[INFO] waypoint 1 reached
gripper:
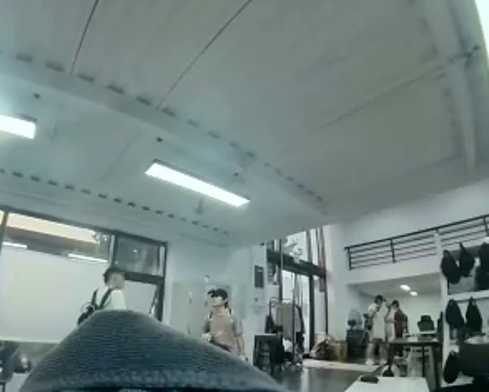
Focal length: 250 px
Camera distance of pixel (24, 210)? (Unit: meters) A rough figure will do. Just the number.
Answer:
2.7
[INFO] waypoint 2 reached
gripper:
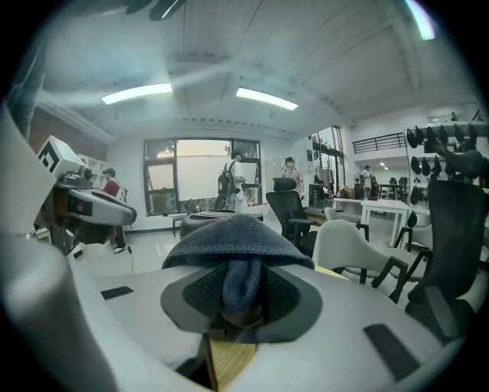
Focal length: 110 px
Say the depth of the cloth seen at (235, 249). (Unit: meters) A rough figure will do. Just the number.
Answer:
0.1
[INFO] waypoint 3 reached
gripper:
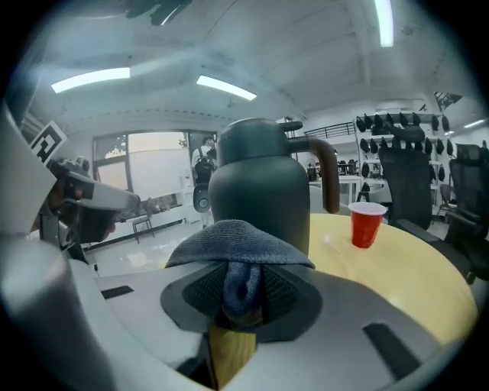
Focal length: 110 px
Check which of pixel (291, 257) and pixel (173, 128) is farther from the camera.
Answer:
pixel (173, 128)
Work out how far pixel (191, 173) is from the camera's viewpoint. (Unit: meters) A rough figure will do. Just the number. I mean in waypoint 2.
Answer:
3.2
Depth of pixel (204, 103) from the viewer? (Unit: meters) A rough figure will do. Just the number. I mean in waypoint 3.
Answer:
2.3
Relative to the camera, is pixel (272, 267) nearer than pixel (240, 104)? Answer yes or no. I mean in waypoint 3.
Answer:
yes
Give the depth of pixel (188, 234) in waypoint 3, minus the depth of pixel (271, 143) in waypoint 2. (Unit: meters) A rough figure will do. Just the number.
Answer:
-1.5
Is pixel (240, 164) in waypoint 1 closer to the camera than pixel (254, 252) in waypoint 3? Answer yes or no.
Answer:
no
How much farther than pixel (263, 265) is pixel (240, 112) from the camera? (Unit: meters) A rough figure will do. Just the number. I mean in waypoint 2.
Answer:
2.5
